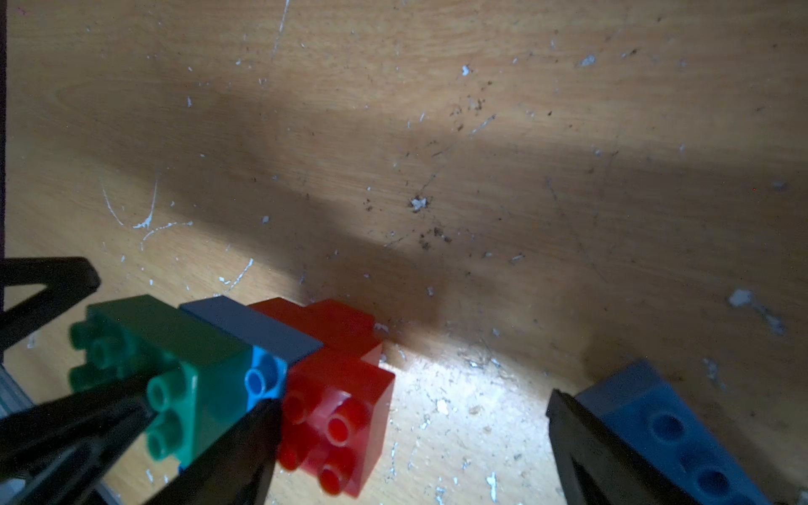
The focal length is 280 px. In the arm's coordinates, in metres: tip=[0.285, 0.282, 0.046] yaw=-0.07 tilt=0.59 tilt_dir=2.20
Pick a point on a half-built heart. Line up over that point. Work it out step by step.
Half-built heart: at (332, 384)
Spot straight below the gripper: (442, 366)
Error right in the image: about -0.019 m
Error up in the image: about 0.012 m (as if seen from straight overhead; perspective puts the point's pixel below the landing spot)
Image right, in the arm's axes = (cos(yaw), sin(yaw)) = (cos(-0.07), sin(-0.07)) = (0.998, -0.070)
Image up, in the arm's axes = (-sin(yaw), cos(yaw)) = (0.070, 0.998)
Move = error right * image right + error up * image up = -0.019 * (0.998, -0.070) + 0.012 * (0.070, 0.998) = (-0.018, 0.013) m
New position = tip + move = (0.285, 0.282) + (-0.018, 0.013) = (0.267, 0.295) m
Length of the move = sqrt((-0.018)^2 + 0.013^2) = 0.022 m
Lined up already (within 0.02 m)? 0.022 >= 0.02, so no
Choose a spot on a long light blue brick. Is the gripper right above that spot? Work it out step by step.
Long light blue brick: at (668, 429)
Spot straight below the gripper: (442, 366)
Error right in the image: about 0.075 m
Error up in the image: about 0.002 m
Image right, in the arm's axes = (cos(yaw), sin(yaw)) = (cos(-0.07), sin(-0.07)) = (0.998, -0.070)
Image up, in the arm's axes = (-sin(yaw), cos(yaw)) = (0.070, 0.998)
Move = error right * image right + error up * image up = 0.075 * (0.998, -0.070) + 0.002 * (0.070, 0.998) = (0.075, -0.003) m
New position = tip + move = (0.285, 0.282) + (0.075, -0.003) = (0.360, 0.279) m
Length of the move = sqrt(0.075^2 + (-0.003)^2) = 0.075 m
Lined up (within 0.02 m)? 0.075 >= 0.02, so no
